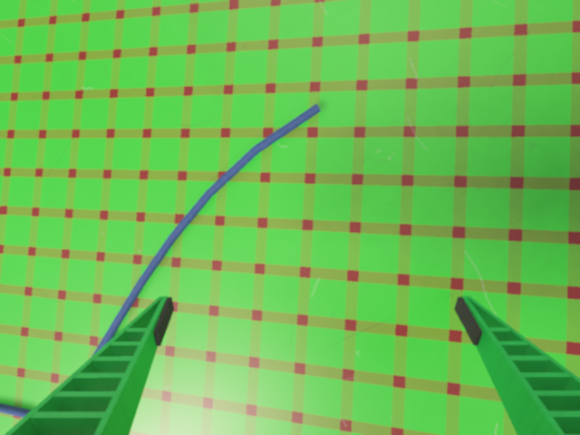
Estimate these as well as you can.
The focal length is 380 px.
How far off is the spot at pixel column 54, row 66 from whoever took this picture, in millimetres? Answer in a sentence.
In this image, the depth of the spot at pixel column 54, row 66 is roughly 238 millimetres.
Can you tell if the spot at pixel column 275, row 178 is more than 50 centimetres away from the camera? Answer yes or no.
No
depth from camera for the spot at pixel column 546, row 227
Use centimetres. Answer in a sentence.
In camera coordinates, the spot at pixel column 546, row 227 has a depth of 17.3 centimetres.
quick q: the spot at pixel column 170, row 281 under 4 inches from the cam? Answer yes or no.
No
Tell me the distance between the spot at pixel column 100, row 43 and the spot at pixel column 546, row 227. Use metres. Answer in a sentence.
The 3D distance between the spot at pixel column 100, row 43 and the spot at pixel column 546, row 227 comes to 0.261 metres.
